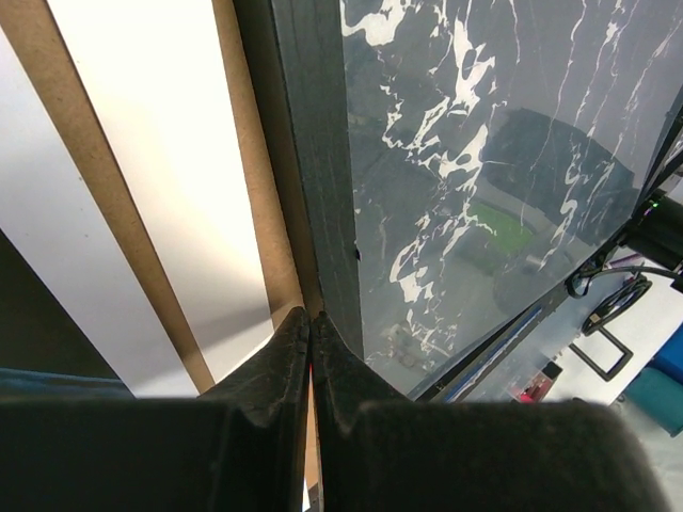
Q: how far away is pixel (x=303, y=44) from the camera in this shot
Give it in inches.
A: ~3.3 in
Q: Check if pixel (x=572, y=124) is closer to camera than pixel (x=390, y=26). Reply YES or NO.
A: NO
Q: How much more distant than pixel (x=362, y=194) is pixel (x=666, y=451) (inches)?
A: ~84.5 in
